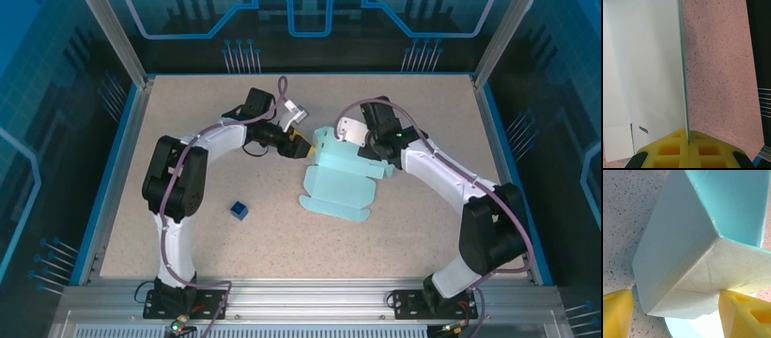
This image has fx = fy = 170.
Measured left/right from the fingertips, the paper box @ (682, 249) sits 0.003 metres to the right.
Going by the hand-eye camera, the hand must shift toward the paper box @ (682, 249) up.
